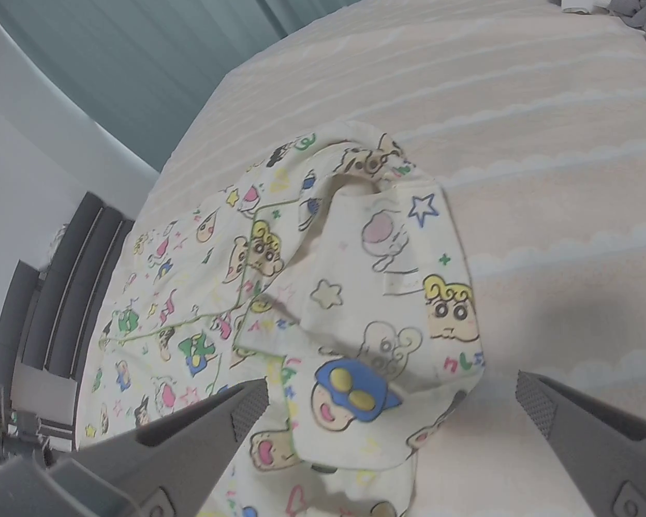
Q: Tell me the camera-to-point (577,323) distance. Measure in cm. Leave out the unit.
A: 10.4
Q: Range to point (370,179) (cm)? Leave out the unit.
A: 20.4
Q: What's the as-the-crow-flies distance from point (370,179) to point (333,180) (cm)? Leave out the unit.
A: 2.9
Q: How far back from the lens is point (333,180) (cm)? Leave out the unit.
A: 20.6
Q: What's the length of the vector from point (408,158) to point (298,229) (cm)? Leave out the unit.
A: 12.1
